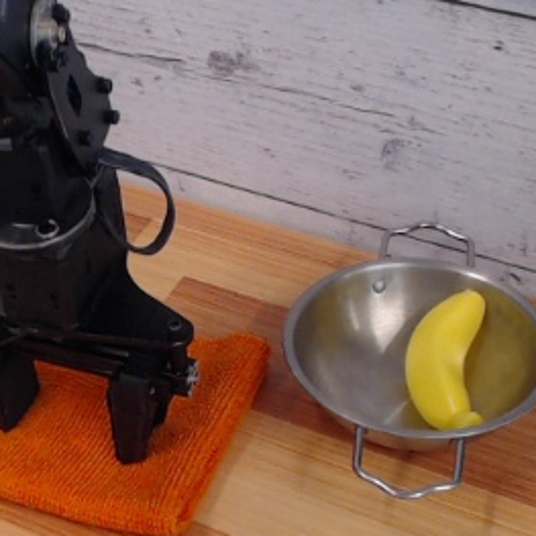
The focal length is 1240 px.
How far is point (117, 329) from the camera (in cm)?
41.8
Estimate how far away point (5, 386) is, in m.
0.47
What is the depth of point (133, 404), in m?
0.43
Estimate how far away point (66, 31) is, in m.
0.35
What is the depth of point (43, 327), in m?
0.42
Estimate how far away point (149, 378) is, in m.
0.42
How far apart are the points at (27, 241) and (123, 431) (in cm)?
8.9
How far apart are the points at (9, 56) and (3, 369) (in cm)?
16.4
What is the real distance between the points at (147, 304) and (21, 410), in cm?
8.6
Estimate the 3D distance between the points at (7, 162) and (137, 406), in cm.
10.0
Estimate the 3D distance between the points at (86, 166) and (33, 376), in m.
0.12
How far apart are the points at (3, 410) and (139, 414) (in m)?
0.07
